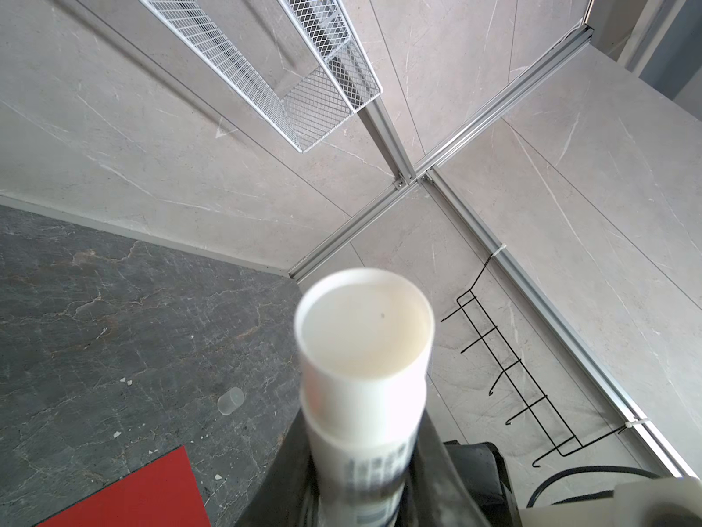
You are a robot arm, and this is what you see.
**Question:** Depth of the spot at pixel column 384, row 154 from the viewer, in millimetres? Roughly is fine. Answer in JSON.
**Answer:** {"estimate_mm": 672}

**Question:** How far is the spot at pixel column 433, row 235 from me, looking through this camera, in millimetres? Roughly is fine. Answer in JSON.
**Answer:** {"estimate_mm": 754}

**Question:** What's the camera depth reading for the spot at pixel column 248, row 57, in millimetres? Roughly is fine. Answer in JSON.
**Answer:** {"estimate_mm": 377}

